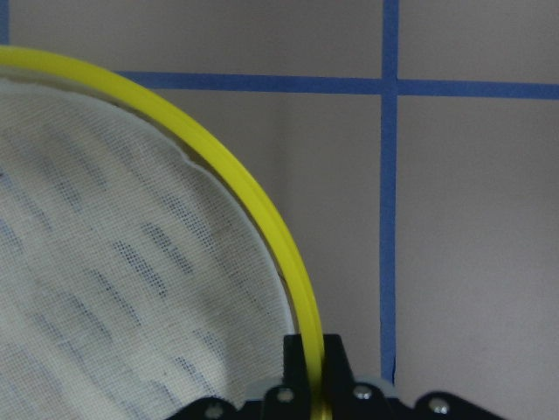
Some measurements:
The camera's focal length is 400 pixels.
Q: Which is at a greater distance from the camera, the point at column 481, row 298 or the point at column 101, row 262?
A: Of the point at column 481, row 298 and the point at column 101, row 262, the camera is farther from the point at column 481, row 298.
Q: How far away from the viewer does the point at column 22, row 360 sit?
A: Judging by eye, the point at column 22, row 360 is 18.8 cm from the camera.
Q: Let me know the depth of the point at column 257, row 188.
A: Seen from the camera, the point at column 257, row 188 lies at a depth of 14.1 cm.
